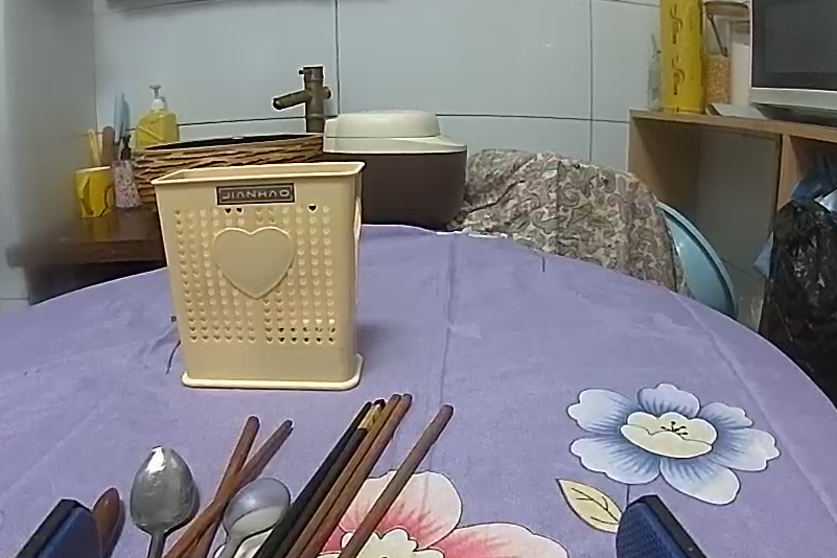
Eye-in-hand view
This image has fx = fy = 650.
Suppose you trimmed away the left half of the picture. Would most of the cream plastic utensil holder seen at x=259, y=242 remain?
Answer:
no
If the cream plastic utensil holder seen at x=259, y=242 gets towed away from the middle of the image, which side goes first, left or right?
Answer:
left
